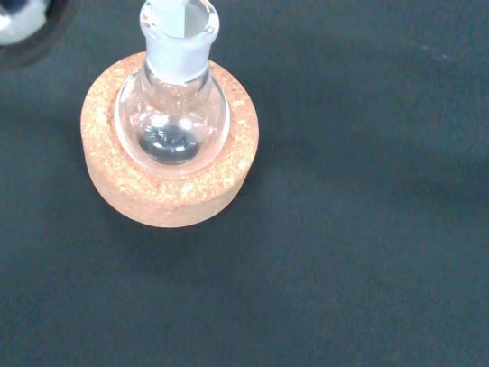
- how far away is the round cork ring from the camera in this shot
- 23 centimetres
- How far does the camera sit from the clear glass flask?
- 22 centimetres
